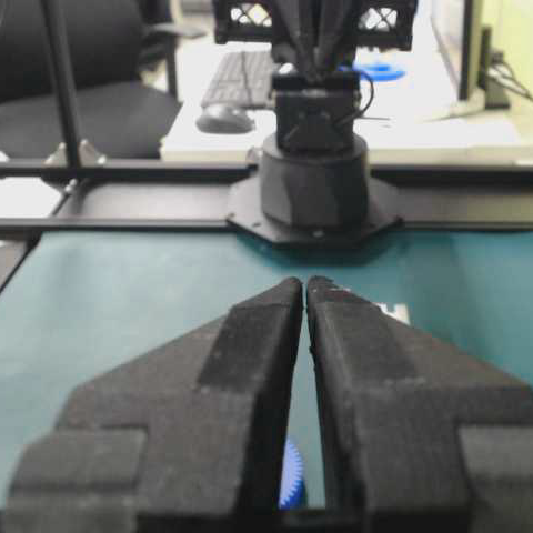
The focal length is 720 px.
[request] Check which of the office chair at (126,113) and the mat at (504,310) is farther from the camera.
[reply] Looks like the office chair.
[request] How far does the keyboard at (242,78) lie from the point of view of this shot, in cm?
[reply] The depth is 125.4 centimetres.
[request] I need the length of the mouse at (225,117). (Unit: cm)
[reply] 7.5 centimetres.
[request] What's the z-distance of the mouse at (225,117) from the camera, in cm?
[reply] The mouse at (225,117) sits about 103.8 centimetres away.
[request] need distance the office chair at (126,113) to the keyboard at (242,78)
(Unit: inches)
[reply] Looks like 23.4 inches.
